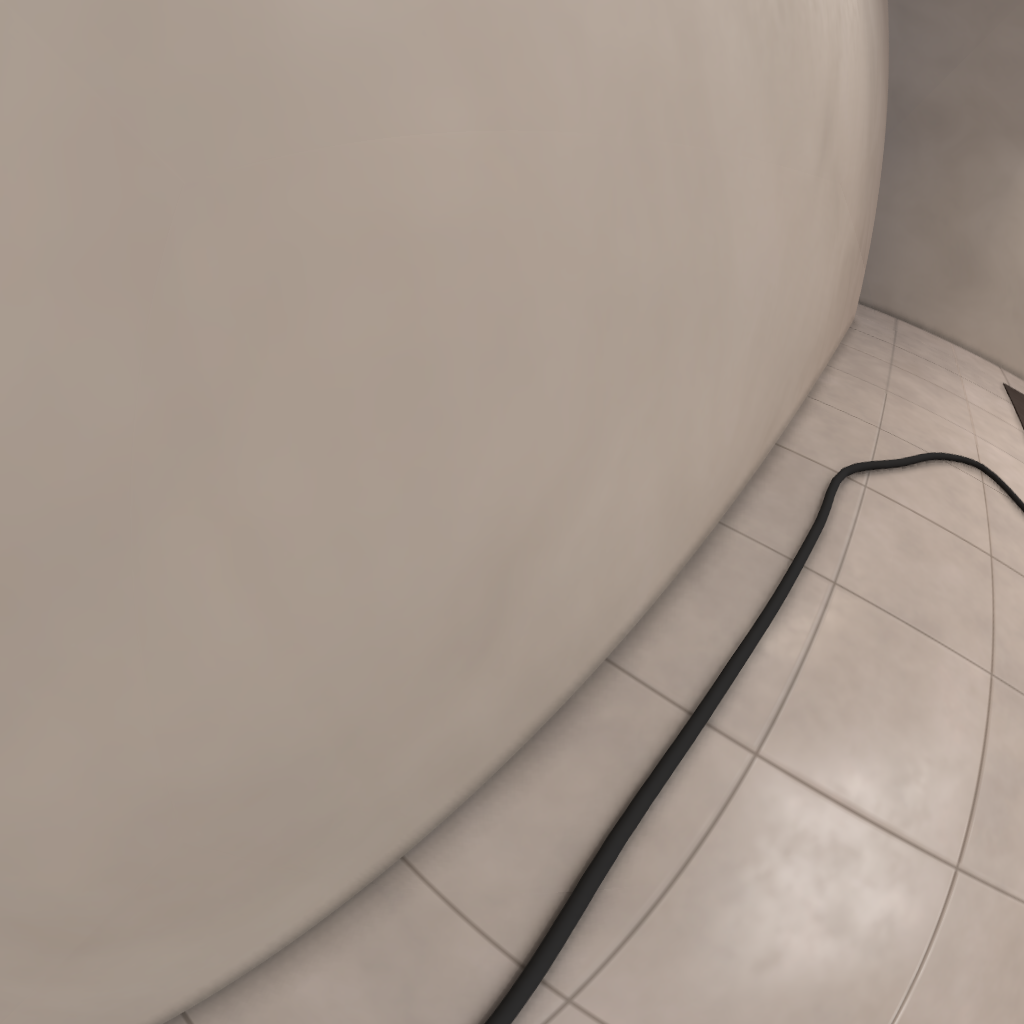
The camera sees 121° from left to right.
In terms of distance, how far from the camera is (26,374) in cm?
6.6

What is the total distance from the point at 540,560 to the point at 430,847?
0.984ft

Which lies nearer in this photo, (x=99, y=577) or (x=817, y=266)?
(x=99, y=577)

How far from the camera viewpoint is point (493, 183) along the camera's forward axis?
14.1cm

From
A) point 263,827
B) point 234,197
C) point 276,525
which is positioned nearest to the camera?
point 234,197

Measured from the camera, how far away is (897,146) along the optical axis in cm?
124.9

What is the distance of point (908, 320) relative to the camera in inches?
66.30

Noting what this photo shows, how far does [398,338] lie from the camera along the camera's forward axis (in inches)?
5.76

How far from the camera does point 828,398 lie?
3.286 feet

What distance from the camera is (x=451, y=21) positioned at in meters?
0.094

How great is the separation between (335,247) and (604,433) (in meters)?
0.197

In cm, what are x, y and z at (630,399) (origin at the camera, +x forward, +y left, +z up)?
(28.7, -7.3, 6.9)

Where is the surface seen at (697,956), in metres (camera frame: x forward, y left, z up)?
(0.268, -0.158, -0.378)

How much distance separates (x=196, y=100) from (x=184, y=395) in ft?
0.246

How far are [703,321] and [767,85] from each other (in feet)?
0.762

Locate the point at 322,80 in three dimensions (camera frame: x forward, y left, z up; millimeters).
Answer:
(84, 49, 112)

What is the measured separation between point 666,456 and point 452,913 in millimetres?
433

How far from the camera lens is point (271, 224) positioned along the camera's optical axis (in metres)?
0.098

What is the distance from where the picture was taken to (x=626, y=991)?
0.252 m

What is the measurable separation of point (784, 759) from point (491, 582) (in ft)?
1.293

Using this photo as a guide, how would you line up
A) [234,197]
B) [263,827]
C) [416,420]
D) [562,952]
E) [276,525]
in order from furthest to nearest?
[562,952] → [263,827] → [416,420] → [276,525] → [234,197]

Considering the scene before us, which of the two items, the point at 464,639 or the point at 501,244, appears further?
the point at 464,639

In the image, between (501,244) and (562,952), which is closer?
(501,244)
